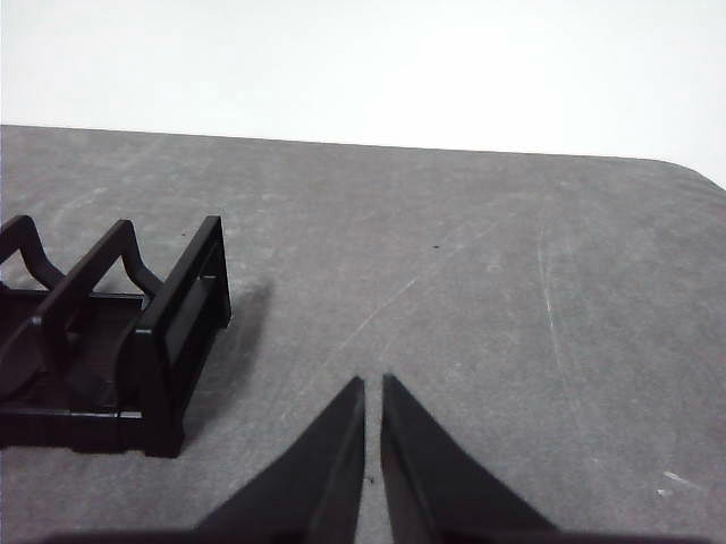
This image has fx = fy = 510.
Input: How far is point <14, 82> from me, looking through this camera?
[A] 673 millimetres
[B] 355 millimetres
Output: [A] 673 millimetres
Input: Estimate how far point <418, 175> lies from point <193, 30> in the physical scene.
[A] 141 millimetres
[B] 217 millimetres
[C] 333 millimetres
Output: [C] 333 millimetres
Input: For this image, determine the depth of point <193, 30>.
[A] 639 millimetres
[B] 1147 millimetres
[C] 356 millimetres
[D] 199 millimetres
Output: [A] 639 millimetres
Input: What's the as-the-crow-flies distance from point <524, 32> to point <72, 127>?
[A] 2622 millimetres
[B] 613 millimetres
[C] 296 millimetres
[D] 1267 millimetres
Output: [B] 613 millimetres
Input: what depth is point <678, 434> at
[A] 74 millimetres
[B] 146 millimetres
[C] 287 millimetres
[D] 37 millimetres
Output: [C] 287 millimetres
Input: How far away from the viewer does point <418, 175> sit?
[A] 625 millimetres
[B] 350 millimetres
Output: [A] 625 millimetres
Input: Say the depth of point <72, 127>.
[A] 1110 millimetres
[B] 283 millimetres
[C] 704 millimetres
[D] 447 millimetres
Output: [C] 704 millimetres
Input: What's the distance to point <524, 32> from the camera position?
[A] 419 millimetres
[B] 639 millimetres
Output: [B] 639 millimetres
